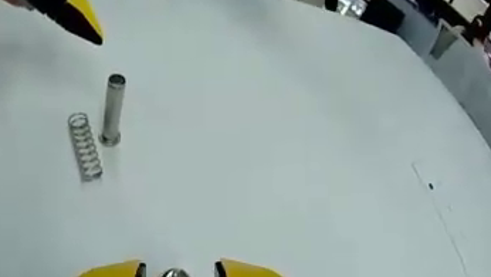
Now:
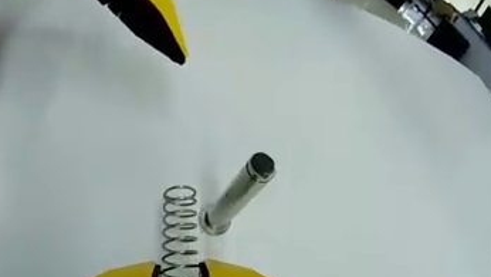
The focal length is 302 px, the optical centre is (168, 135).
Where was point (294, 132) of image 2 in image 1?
[172, 85]
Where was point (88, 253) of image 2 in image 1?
[26, 167]
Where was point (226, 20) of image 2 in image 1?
[124, 17]
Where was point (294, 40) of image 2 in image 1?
[181, 24]
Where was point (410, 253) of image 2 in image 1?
[292, 163]
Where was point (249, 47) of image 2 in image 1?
[140, 34]
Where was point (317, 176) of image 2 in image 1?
[191, 111]
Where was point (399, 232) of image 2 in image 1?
[277, 147]
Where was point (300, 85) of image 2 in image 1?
[181, 55]
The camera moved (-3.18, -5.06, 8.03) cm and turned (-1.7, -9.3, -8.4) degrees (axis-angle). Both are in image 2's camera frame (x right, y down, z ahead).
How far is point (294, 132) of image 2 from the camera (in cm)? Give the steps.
Match in image 1: (172, 85)
Lens distortion: too large to triangulate
Estimated depth ≈ 20.4 cm
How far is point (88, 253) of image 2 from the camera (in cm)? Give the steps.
Match in image 1: (26, 167)
Lens distortion: too large to triangulate
Estimated depth ≈ 12.9 cm
